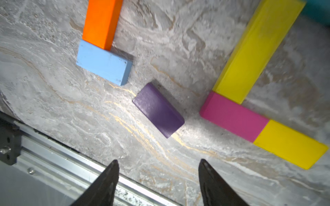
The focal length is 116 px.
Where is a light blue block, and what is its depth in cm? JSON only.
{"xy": [103, 62], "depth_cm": 13.2}
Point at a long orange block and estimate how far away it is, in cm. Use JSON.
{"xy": [101, 23], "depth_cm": 12.3}
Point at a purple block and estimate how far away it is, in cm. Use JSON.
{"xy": [158, 110], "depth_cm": 13.4}
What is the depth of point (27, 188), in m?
0.216
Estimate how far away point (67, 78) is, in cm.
16.0
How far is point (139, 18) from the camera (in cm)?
12.9
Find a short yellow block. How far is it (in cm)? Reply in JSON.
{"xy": [289, 142], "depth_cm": 11.8}
